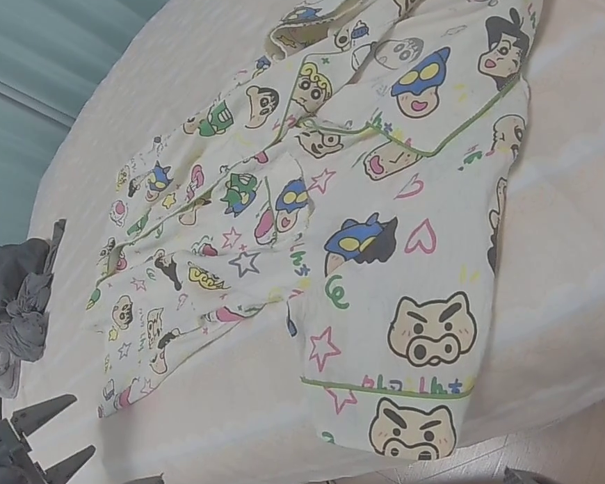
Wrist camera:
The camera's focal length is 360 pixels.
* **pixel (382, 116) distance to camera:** 26.0 centimetres.
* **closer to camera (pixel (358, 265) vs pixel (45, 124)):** Pixel (358, 265).
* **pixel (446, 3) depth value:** 27.9 centimetres.
